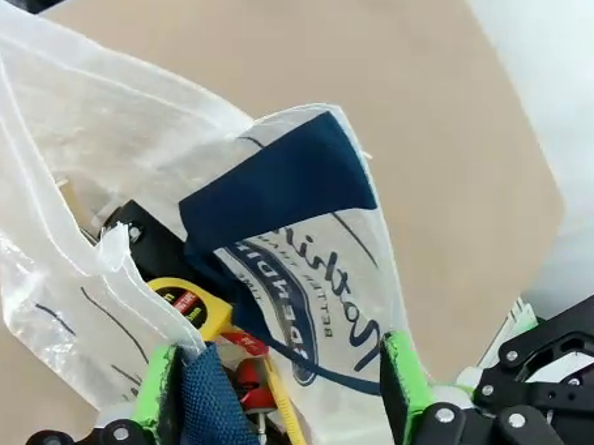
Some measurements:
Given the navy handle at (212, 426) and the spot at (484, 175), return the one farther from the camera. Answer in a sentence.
Depth comparison of the navy handle at (212, 426) and the spot at (484, 175): the farther is the spot at (484, 175).
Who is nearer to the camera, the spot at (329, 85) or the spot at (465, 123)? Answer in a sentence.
Between the spot at (329, 85) and the spot at (465, 123), the one closer to the camera is the spot at (329, 85).
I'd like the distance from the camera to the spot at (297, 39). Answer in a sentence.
From the look of it, the spot at (297, 39) is 45.8 centimeters from the camera.
